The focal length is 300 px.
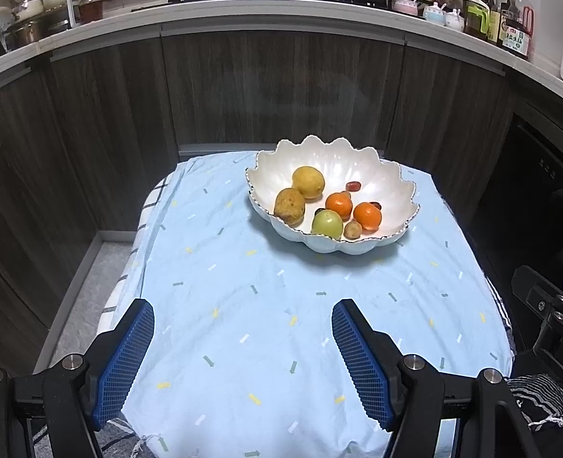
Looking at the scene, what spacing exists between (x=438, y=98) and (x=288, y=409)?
0.782 meters

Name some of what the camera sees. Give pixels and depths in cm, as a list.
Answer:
- brownish fruit (288,207): 44.4 cm
- light blue cloth (271,332): 33.5 cm
- white scalloped bowl (384,182): 51.7 cm
- green fruit (327,223): 42.1 cm
- yellow fruit (308,182): 48.0 cm

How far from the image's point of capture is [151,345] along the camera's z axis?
300 millimetres

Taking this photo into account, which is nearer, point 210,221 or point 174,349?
point 174,349

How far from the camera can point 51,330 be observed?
25.51 inches

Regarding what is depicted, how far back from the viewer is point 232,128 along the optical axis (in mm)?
730

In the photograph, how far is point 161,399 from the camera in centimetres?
25.6

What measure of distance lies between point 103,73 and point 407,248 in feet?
2.587

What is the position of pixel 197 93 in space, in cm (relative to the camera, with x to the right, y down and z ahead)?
(-19.8, -33.6, 65.5)

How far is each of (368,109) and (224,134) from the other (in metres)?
0.383

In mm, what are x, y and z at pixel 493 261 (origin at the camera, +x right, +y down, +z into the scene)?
(691, 103, 779)

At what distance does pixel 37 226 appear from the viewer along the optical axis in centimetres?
60.9

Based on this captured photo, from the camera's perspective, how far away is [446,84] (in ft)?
2.079

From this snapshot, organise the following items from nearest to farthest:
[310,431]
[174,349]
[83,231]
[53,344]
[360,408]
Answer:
1. [310,431]
2. [360,408]
3. [174,349]
4. [53,344]
5. [83,231]

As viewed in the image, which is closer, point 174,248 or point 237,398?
point 237,398

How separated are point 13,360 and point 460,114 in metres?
1.372

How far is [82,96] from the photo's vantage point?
616 millimetres

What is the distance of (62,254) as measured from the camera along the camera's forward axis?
2.417 ft
